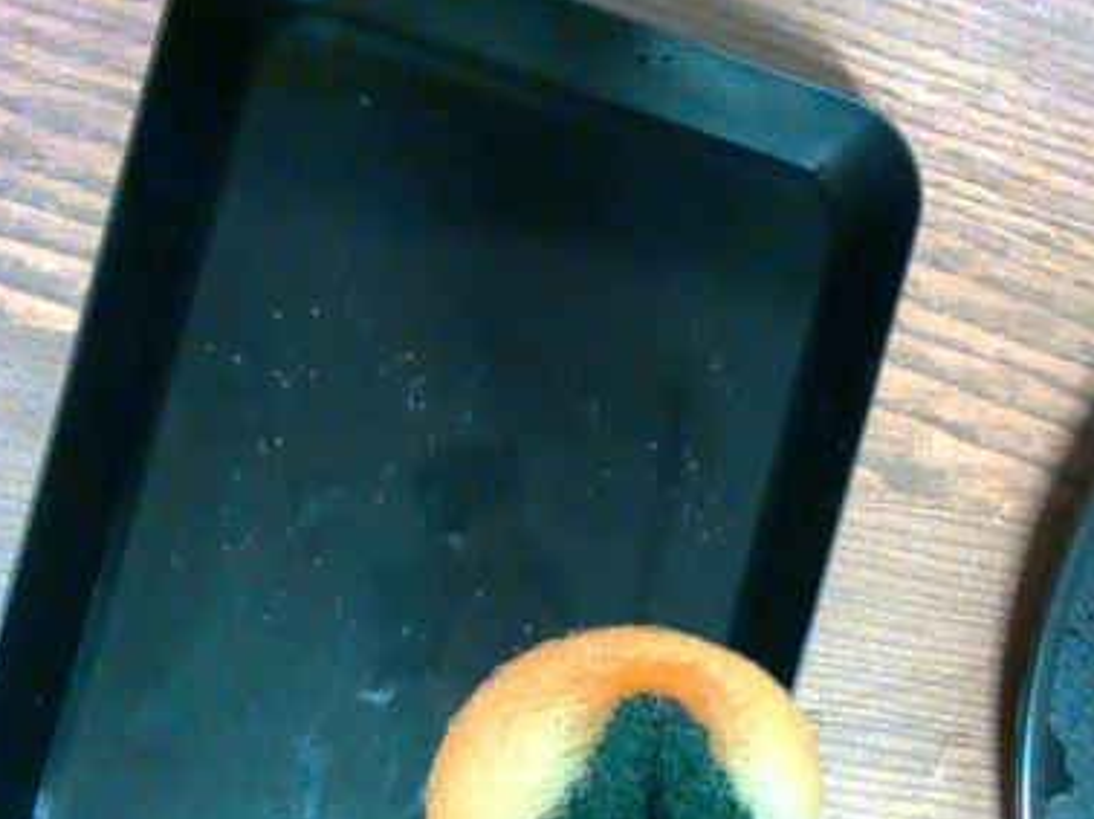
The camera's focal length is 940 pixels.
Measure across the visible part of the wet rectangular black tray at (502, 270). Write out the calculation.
Actual size ≈ 19.0 cm
Opposite edges: (46, 452), (798, 654)
Size in pixels = √((798 − 46)² + (654 − 452)²) = 779 px
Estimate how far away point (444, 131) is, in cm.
25.9
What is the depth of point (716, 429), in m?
0.277
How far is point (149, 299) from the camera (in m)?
0.233
